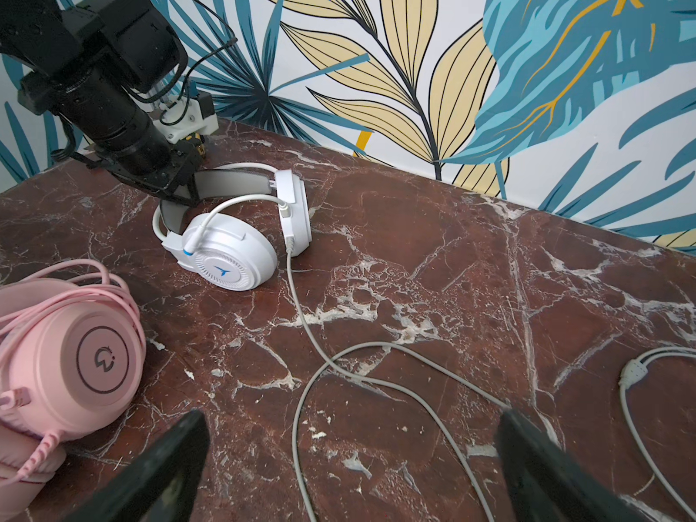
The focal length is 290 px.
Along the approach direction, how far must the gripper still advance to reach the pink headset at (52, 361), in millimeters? 94 millimeters
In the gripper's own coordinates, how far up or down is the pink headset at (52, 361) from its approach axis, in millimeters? down 68 millimeters
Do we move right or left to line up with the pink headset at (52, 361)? left
